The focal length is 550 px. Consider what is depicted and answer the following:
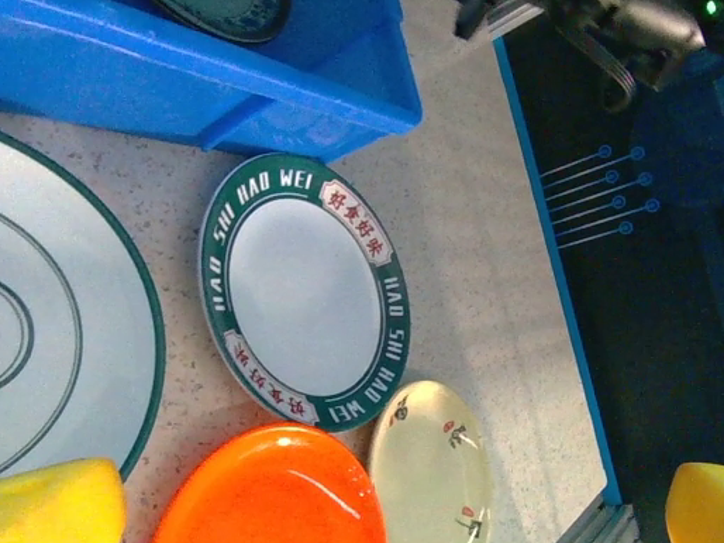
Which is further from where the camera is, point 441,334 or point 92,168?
point 441,334

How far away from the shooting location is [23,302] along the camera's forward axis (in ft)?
0.76

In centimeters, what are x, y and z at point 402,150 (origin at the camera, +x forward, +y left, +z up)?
(51.1, -3.8, 11.2)

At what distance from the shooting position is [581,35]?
10.91 inches

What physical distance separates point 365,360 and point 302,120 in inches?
6.53

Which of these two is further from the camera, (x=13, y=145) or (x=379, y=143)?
(x=379, y=143)

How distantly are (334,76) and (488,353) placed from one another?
11.80 inches

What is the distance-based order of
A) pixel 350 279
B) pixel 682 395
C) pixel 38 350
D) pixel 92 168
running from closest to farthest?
pixel 38 350
pixel 92 168
pixel 350 279
pixel 682 395

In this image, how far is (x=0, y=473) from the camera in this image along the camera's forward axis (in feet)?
0.69

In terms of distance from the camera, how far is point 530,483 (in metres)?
0.53

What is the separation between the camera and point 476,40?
2.409ft

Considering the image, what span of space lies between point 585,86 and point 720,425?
482mm

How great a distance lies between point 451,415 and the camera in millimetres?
439

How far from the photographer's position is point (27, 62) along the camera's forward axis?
216 millimetres

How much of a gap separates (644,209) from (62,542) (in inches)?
30.29

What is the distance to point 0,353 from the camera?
222 millimetres

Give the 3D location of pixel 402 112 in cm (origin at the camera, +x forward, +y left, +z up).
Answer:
(32.7, -2.4, 9.4)

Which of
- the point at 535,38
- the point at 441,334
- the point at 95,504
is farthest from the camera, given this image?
the point at 535,38

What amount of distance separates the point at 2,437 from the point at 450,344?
13.68 inches

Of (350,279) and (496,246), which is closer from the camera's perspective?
(350,279)

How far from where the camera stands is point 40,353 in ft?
0.76

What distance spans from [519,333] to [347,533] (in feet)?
1.11

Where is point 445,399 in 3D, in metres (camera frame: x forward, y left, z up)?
(0.431, -0.067, -0.102)
